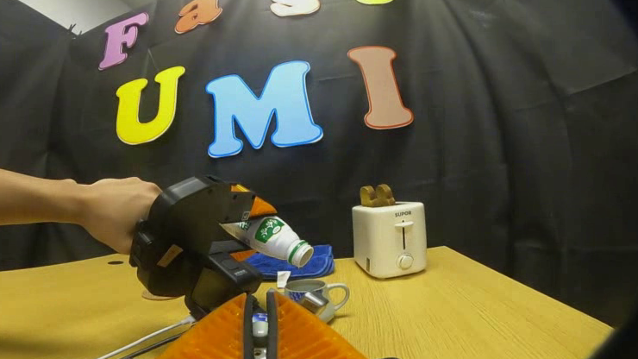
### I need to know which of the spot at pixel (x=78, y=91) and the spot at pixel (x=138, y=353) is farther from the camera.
the spot at pixel (x=78, y=91)

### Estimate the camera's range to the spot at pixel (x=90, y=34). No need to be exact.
86 centimeters

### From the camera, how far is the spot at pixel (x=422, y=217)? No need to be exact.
54 centimeters

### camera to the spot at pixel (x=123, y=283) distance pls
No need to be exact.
49 centimeters

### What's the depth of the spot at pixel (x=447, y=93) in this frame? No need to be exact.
81 centimeters

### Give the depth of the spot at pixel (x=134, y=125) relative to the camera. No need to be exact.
78 centimeters

